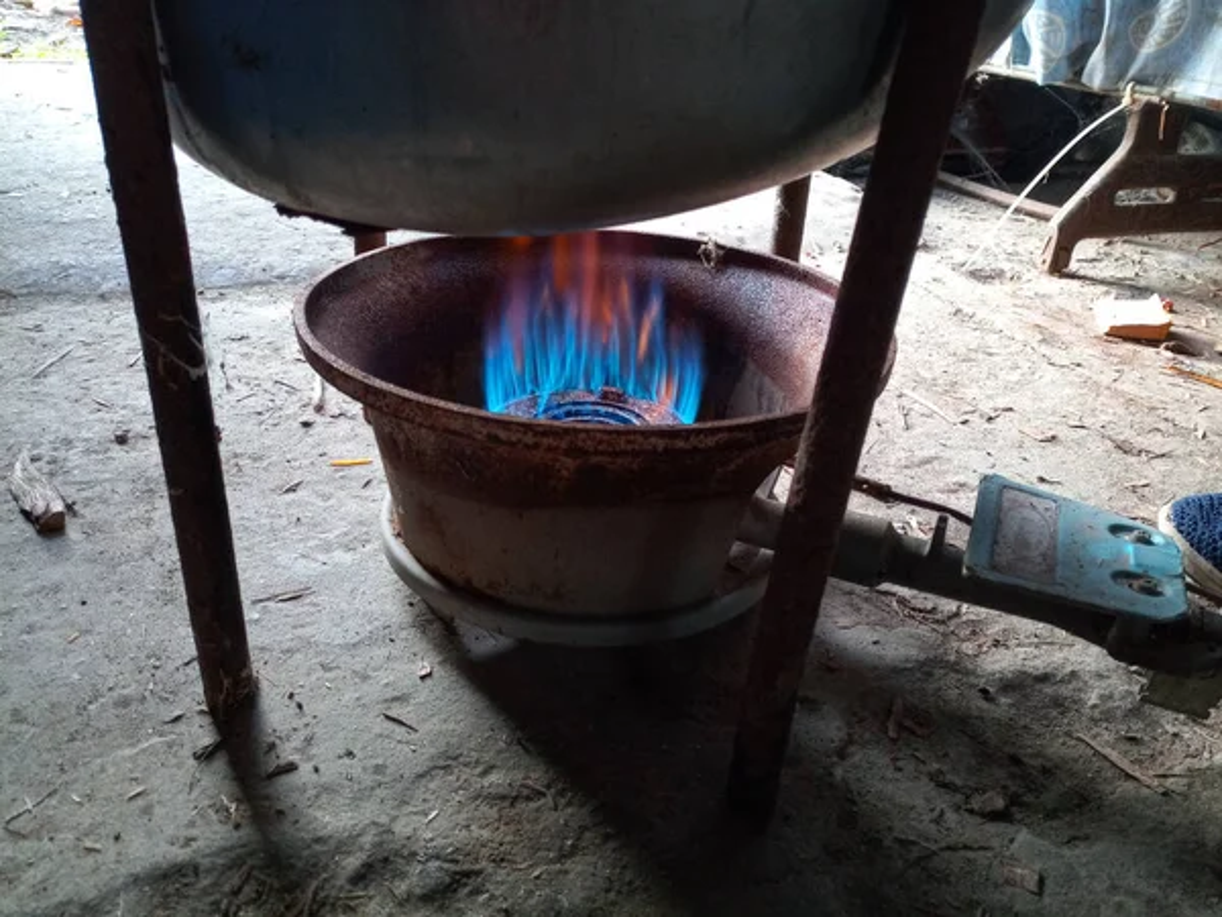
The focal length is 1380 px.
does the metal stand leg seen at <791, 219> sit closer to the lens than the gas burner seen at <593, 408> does no
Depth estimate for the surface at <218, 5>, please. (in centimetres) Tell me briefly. 60.8 cm from the camera.
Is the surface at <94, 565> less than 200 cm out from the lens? yes
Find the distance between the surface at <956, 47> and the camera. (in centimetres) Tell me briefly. Around 62.7 cm.
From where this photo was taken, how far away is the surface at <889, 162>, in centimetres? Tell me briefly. 65.1 cm, roughly.
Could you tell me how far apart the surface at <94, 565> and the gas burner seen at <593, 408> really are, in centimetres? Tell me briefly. Roughly 36.0 cm.
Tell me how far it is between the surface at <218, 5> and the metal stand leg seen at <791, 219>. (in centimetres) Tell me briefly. It's about 61.0 cm.
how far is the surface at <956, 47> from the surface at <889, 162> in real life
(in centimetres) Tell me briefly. roughly 5.8 cm
